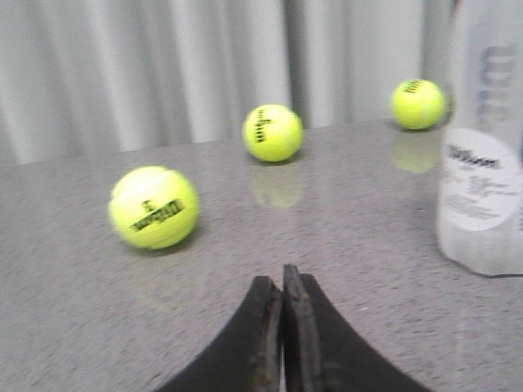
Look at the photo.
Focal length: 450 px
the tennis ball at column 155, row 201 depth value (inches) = 13.8
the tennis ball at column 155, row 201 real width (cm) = 7.0
